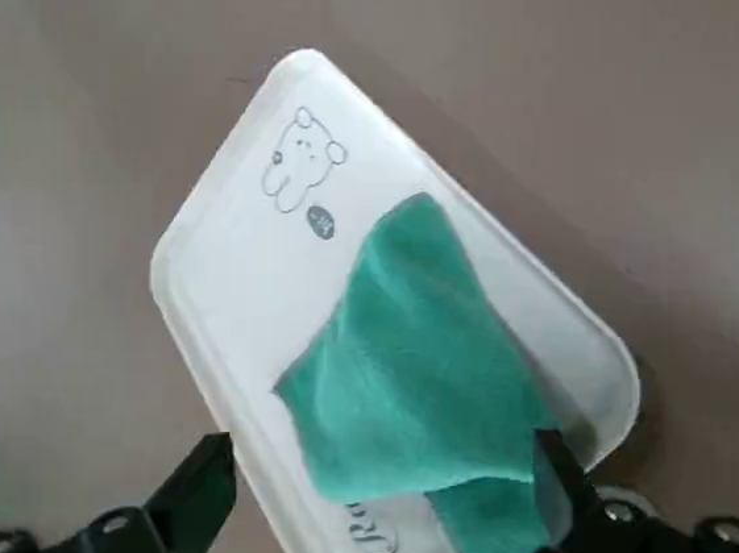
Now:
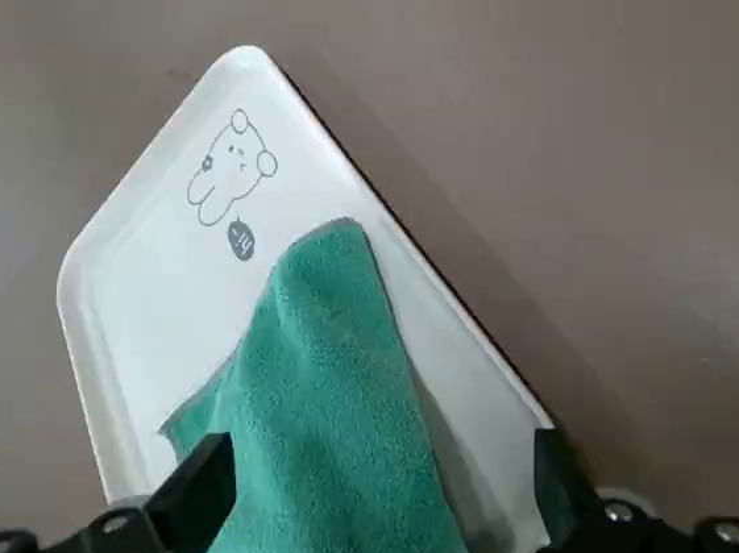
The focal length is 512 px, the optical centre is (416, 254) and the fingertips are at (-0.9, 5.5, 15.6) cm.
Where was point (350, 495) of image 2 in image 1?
[467, 409]
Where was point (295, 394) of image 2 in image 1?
[408, 339]
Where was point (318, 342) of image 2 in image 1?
[421, 296]
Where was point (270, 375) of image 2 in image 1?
[381, 327]
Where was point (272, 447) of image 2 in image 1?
[393, 381]
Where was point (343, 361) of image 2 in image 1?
[444, 308]
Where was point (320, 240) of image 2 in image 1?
[405, 213]
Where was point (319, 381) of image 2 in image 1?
[427, 326]
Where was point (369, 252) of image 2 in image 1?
[446, 218]
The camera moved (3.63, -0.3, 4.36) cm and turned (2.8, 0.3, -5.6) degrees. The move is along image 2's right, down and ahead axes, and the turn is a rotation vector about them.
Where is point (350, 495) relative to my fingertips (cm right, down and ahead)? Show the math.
In image 1: (467, 409)
Lens distortion: small
Corrected for the turn = (467, 409) rotated by (-2.8, -0.3, 5.6) degrees = (448, 441)
Disparity in x = 448 − 350 = 98 px
Pixels from centre = 448 − 416 = 32 px
Depth = (focal length × move right − pixels from centre × move ahead) / disparity = (512 × 3.63 − 32 × 4.36) / 98 = (1858.56 − 139.52) / 98 = 1719.04 / 98 = 17.5 cm
Right of the camera = (x − centre x) × depth / focal length = (350 − 416) × 17.5 / 512 = -2.3 cm
Down from the camera = (y − centre y) × depth / focal length = (495 − 254) × 17.5 / 512 = 8.2 cm
From the fingertips = (right, down, depth) − fingertips = (-2.3, 8.2, 17.5) − (-0.9, 5.5, 15.6) = (-1.4, 2.7, 1.9) cm
Between the fingers? no
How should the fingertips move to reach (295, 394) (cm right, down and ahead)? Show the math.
In image 1: (408, 339)
Lens distortion: small
Corrected for the turn = (408, 339) rotated by (-2.8, -0.3, 5.6) degrees = (396, 364)
Disparity in x = 396 − 295 = 101 px
Pixels from centre = 396 − 416 = -20 px
Depth = (focal length × move right − pixels from centre × move ahead) / disparity = (512 × 3.63 − (-20) × 4.36) / 101 = (1858.56 − (-87.2)) / 101 = 1945.76 / 101 = 19.3 cm
Right of the camera = (x − centre x) × depth / focal length = (295 − 416) × 19.3 / 512 = -4.6 cm
Down from the camera = (y − centre y) × depth / focal length = (394 − 254) × 19.3 / 512 = 5.3 cm
From the fingertips = (right, down, depth) − fingertips = (-4.6, 5.3, 19.3) − (-0.9, 5.5, 15.6) = (-3.7, -0.2, 3.7) cm
Between the fingers? no
